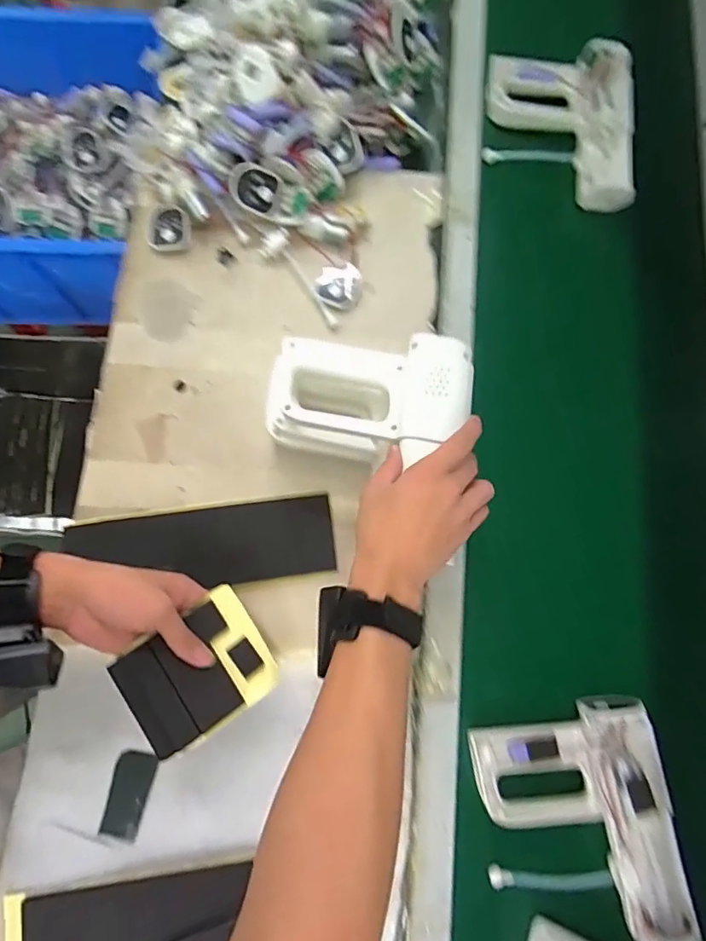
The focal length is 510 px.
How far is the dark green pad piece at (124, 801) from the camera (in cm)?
53.5
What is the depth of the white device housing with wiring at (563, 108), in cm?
67.7
